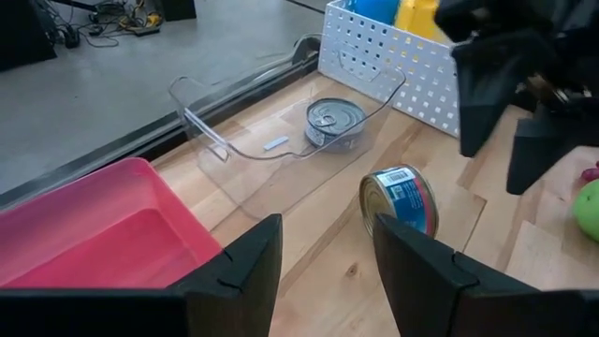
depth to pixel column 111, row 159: 35.7 cm
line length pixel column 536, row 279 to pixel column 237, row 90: 45.5 cm
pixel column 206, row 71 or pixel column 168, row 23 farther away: Pixel column 168, row 23
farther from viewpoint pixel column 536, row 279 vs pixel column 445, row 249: Pixel column 536, row 279
